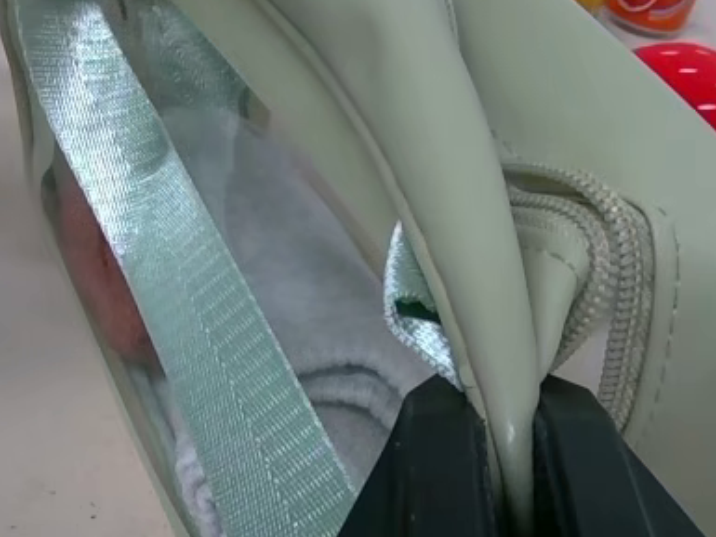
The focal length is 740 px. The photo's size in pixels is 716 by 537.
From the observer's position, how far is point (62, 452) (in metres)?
0.210

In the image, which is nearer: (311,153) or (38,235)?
(311,153)

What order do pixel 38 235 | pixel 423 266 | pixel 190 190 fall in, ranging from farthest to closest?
pixel 38 235 → pixel 190 190 → pixel 423 266

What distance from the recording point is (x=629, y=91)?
11.2 cm

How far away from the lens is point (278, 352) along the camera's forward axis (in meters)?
0.133

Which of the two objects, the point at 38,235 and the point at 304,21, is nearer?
the point at 304,21

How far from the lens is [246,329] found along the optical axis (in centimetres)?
14.0

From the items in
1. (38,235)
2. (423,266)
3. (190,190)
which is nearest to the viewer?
(423,266)

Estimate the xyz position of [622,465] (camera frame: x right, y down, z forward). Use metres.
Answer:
(0.026, 0.019, 0.068)

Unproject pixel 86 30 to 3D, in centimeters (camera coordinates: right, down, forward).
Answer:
(-6.0, -5.3, 17.3)

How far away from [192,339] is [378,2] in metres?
0.075

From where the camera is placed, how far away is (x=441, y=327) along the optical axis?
3.37 inches

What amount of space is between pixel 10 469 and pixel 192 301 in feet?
0.314

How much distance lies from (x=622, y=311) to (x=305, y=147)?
53 millimetres

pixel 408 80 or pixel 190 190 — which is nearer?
pixel 408 80

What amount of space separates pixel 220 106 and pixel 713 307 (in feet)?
0.443

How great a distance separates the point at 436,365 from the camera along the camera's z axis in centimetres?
8.5

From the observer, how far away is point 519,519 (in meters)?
0.073

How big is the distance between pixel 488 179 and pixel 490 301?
18 millimetres

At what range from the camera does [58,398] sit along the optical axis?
0.732 feet

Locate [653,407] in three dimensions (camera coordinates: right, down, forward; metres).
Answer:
(0.042, 0.020, 0.101)

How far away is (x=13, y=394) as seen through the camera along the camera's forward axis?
222 mm
